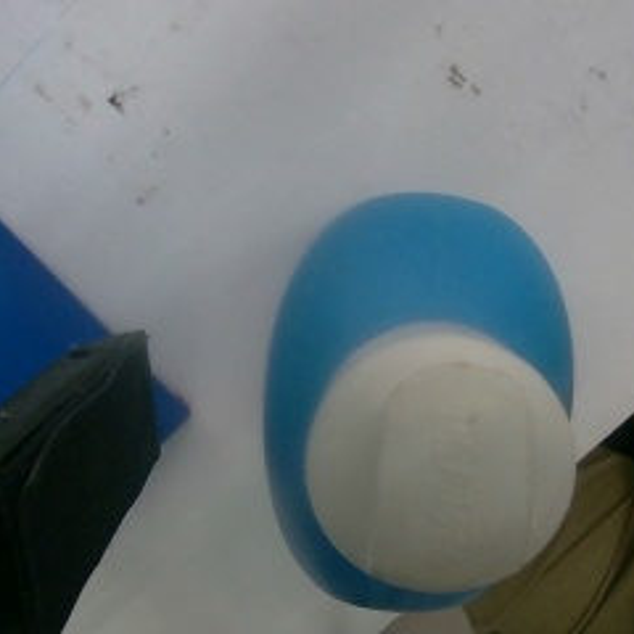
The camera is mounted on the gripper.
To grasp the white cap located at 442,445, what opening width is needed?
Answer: Approx. 3.1 centimeters
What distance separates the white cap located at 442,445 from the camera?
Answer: Approx. 5.9 centimeters
